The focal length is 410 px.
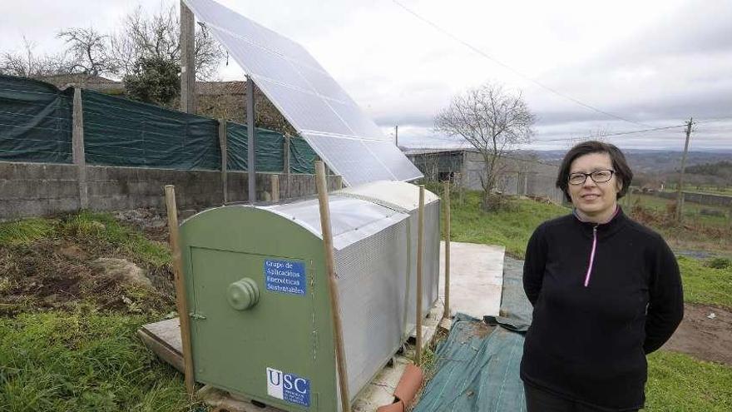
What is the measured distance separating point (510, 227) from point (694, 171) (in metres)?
18.9

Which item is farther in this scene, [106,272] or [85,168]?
[85,168]

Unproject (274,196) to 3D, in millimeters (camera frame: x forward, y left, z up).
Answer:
(4352, 984, 107)

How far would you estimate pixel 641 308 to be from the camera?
178 centimetres

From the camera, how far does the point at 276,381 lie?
9.25ft

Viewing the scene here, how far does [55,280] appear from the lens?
13.3ft

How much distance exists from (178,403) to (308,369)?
3.69 feet

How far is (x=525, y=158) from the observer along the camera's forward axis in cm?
2173

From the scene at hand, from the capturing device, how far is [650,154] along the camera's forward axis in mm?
31766

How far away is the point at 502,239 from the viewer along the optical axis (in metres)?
11.7

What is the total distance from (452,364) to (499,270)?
389 cm

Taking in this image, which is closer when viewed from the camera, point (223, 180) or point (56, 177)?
point (56, 177)

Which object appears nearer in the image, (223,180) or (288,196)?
(223,180)

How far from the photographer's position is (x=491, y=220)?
1563 centimetres

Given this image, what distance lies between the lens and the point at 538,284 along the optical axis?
2.24m

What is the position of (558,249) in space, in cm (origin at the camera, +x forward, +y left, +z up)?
(197, -93, -21)

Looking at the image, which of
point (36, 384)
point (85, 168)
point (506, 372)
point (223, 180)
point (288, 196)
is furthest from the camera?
point (288, 196)

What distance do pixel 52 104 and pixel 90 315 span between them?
119 inches

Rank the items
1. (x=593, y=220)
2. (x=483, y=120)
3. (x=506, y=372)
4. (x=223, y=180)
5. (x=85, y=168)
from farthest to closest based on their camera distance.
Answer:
(x=483, y=120)
(x=223, y=180)
(x=85, y=168)
(x=506, y=372)
(x=593, y=220)

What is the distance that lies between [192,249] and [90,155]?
3625 millimetres

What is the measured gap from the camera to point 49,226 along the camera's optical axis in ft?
15.7

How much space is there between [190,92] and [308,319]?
22.3 feet

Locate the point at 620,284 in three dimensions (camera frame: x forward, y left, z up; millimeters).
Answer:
(1753, -1100, -337)
